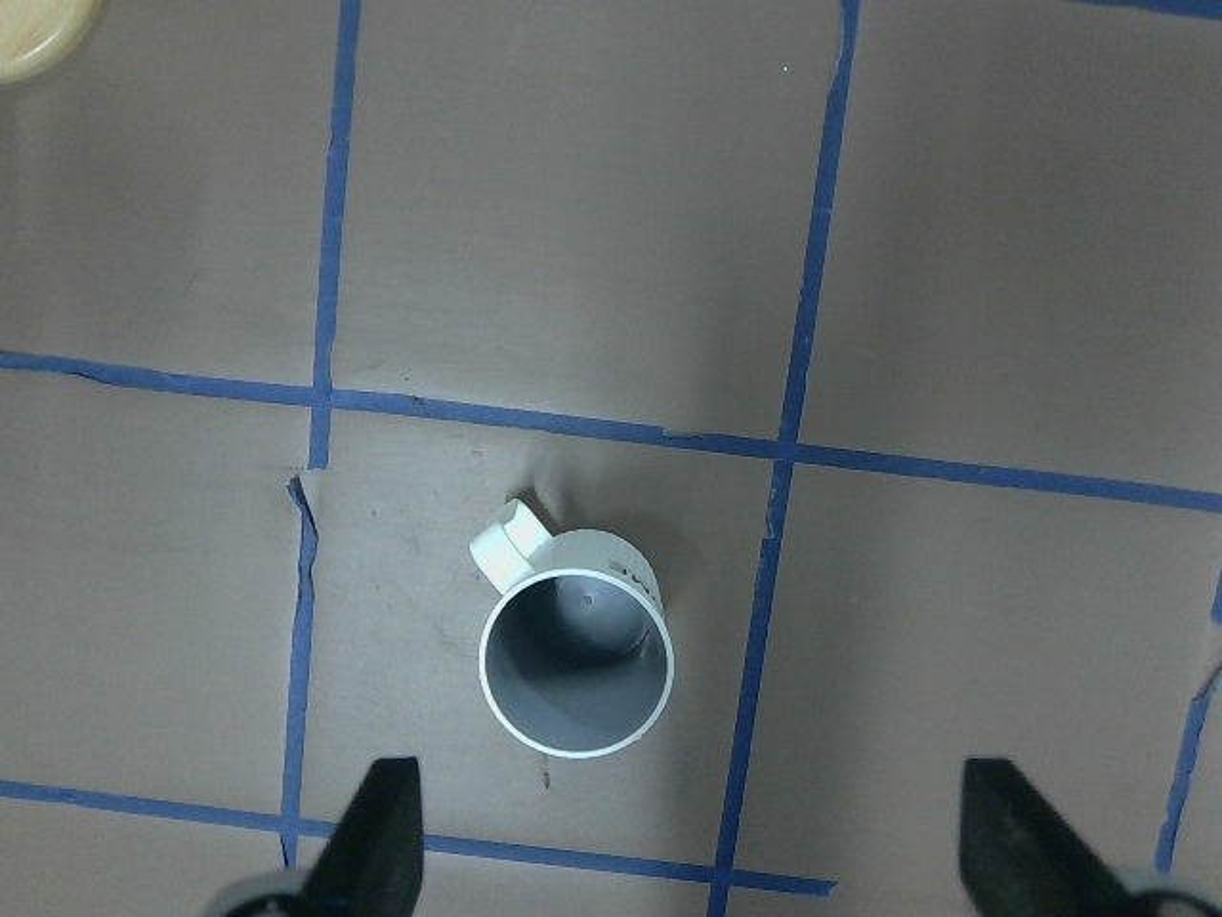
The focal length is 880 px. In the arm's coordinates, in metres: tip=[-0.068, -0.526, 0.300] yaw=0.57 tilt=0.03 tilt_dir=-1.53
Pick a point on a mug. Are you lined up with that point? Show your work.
Mug: pixel (575, 644)
Going straight down, the gripper lands at: (647, 496)
Error right in the image: about -0.040 m
Error up in the image: about -0.080 m
Image right, in the arm's axes = (cos(yaw), sin(yaw)) = (cos(0.57), sin(0.57)) = (0.842, 0.540)
Image up, in the arm's axes = (-sin(yaw), cos(yaw)) = (-0.540, 0.842)
Move = error right * image right + error up * image up = -0.040 * (0.842, 0.540) + (-0.080) * (-0.540, 0.842) = (0.010, -0.089) m
Target = tip + move = (-0.068, -0.526) + (0.010, -0.089) = (-0.058, -0.615) m
Length of the move = sqrt(0.010^2 + (-0.089)^2) = 0.090 m
Lined up (within 0.02 m)? 0.090 >= 0.02, so no
